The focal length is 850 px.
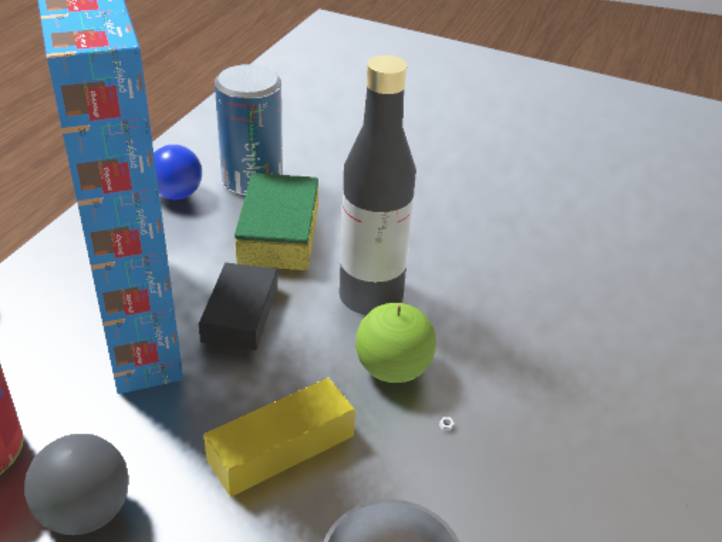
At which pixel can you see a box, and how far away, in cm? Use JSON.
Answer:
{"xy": [110, 160], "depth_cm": 54.7}

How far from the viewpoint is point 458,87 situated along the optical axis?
1.105 metres

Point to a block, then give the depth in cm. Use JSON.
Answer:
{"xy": [279, 436], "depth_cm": 61.3}

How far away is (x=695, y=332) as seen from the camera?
0.765 meters

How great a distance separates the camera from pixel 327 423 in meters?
0.626

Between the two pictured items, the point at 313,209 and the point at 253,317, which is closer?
the point at 253,317

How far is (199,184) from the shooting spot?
875mm

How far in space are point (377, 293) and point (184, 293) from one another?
178mm

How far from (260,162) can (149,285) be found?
0.280 metres

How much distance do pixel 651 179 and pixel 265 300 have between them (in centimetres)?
48.5

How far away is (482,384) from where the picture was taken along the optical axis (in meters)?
0.704

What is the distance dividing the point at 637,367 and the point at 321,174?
39.8 cm

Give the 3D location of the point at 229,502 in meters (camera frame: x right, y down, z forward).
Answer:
(-0.094, 0.165, 0.607)

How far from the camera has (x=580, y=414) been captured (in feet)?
2.243

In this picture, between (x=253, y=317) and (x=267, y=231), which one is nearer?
(x=253, y=317)

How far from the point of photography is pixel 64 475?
0.544 meters

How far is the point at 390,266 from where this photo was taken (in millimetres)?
730

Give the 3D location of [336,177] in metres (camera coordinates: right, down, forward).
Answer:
(-0.027, -0.103, 0.932)
